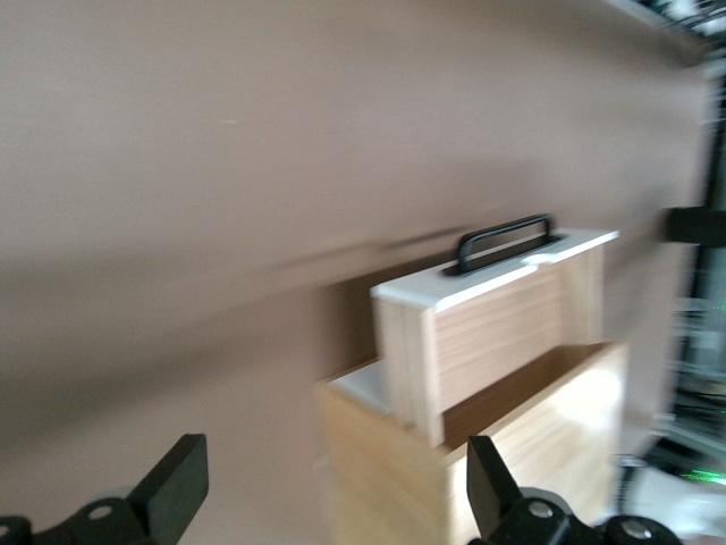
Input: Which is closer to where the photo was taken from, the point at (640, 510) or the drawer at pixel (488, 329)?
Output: The drawer at pixel (488, 329) is nearer the lens.
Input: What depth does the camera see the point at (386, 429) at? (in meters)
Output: It's roughly 0.430m from the lens.
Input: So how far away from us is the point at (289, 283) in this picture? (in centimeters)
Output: Looks like 47.1cm.
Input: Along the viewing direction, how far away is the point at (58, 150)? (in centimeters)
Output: I'd say 32.4cm.
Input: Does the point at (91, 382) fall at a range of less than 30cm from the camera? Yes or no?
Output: no
